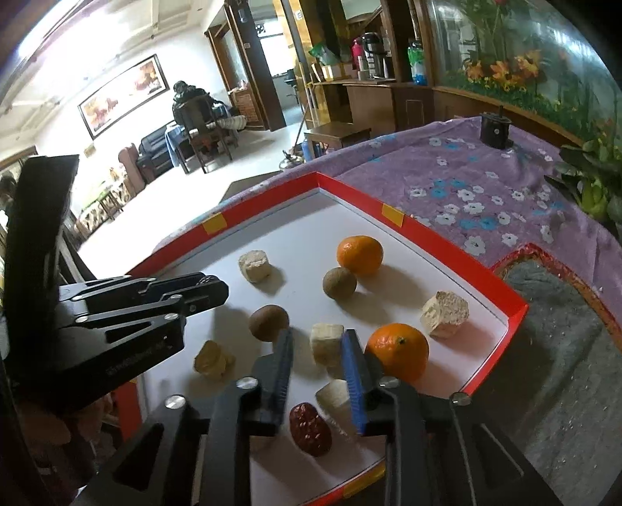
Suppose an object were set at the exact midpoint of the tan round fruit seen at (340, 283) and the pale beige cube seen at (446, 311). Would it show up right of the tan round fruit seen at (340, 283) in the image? Yes
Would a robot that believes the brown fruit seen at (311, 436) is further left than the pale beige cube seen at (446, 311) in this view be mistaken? No
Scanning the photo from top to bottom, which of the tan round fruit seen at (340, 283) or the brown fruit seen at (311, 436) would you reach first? The tan round fruit
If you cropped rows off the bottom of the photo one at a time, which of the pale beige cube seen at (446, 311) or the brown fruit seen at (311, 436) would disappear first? The brown fruit
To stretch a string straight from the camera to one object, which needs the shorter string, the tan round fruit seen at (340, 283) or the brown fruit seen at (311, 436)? The brown fruit
